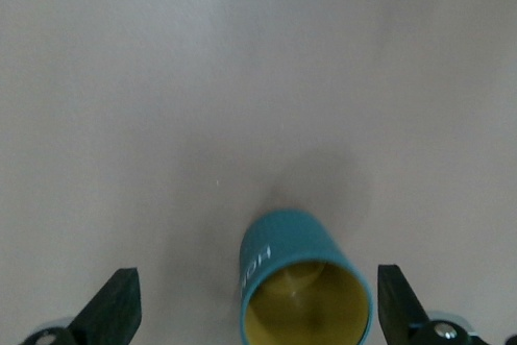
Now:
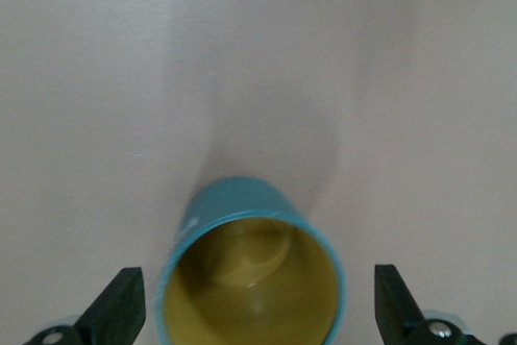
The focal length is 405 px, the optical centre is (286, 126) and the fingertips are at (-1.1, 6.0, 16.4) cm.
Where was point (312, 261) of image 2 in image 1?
[344, 283]
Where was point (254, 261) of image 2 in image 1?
[295, 276]
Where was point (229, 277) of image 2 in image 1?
[274, 287]
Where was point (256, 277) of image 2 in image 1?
[296, 288]
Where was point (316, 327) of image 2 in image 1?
[346, 337]
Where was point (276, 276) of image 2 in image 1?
[313, 290]
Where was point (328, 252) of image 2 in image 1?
[359, 280]
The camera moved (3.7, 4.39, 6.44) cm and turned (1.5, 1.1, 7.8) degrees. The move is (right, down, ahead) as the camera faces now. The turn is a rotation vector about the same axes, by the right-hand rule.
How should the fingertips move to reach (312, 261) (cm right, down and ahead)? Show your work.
In image 1: (344, 283)
Lens distortion: small
With the camera's turn undone = (344, 283) rotated by (-1.5, -1.1, -7.8) degrees = (358, 286)
Disparity in x = 358 - 312 = 46 px
Pixels from centre = 358 - 286 = 72 px
Depth = (focal length * move right - pixels from centre * move ahead) / disparity = (405 * 3.7 - 72 * 6.44) / 46 = (1498.5 - 463.68) / 46 = 1034.82 / 46 = 22.5 cm
Right of the camera = (x - centre x) * depth / focal length = (312 - 286) * 22.5 / 405 = 1.4 cm
Down from the camera = (y - centre y) * depth / focal length = (261 - 126) * 22.5 / 405 = 7.5 cm
From the fingertips = (right, down, depth) - fingertips = (1.4, 7.5, 22.5) - (-1.1, 6.0, 16.4) = (2.5, 1.5, 6.1) cm
Between the fingers? no
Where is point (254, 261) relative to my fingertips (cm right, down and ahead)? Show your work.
In image 1: (295, 276)
Lens distortion: small
With the camera's turn undone = (295, 276) rotated by (-1.5, -1.1, -7.8) degrees = (308, 286)
Disparity in x = 308 - 254 = 54 px
Pixels from centre = 308 - 286 = 22 px
Depth = (focal length * move right - pixels from centre * move ahead) / disparity = (405 * 3.7 - 22 * 6.44) / 54 = (1498.5 - 141.68) / 54 = 1356.82 / 54 = 25.1 cm
Right of the camera = (x - centre x) * depth / focal length = (254 - 286) * 25.1 / 405 = -2.0 cm
Down from the camera = (y - centre y) * depth / focal length = (261 - 126) * 25.1 / 405 = 8.4 cm
From the fingertips = (right, down, depth) - fingertips = (-2.0, 8.4, 25.1) - (-1.1, 6.0, 16.4) = (-0.9, 2.4, 8.7) cm
Between the fingers? no
